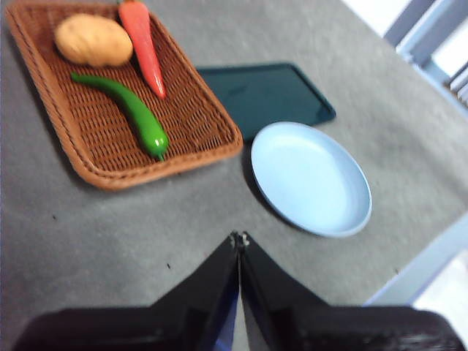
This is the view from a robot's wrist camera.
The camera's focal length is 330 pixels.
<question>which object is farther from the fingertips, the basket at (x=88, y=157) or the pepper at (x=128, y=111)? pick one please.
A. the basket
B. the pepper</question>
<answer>B</answer>
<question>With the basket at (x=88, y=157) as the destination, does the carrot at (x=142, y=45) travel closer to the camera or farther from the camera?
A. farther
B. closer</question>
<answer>B</answer>
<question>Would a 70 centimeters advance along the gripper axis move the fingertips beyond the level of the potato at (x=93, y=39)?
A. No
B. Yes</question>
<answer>B</answer>
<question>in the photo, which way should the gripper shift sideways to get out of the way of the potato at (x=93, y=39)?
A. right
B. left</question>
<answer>A</answer>
